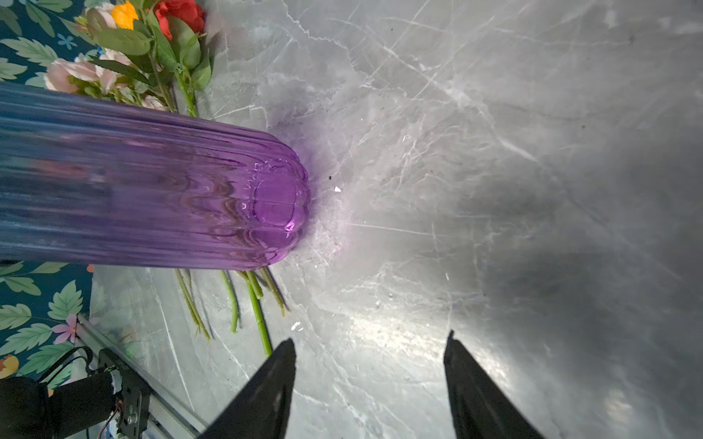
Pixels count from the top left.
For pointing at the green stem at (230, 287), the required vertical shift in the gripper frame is down.
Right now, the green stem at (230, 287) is 21.8 centimetres from the gripper tips.
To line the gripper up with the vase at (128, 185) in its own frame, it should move 12.5 centimetres left and 4.1 centimetres up.
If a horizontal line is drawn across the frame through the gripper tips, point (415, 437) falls below it.
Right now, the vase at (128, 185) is 14.5 centimetres from the gripper tips.
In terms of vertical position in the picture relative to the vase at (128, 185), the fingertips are further down.
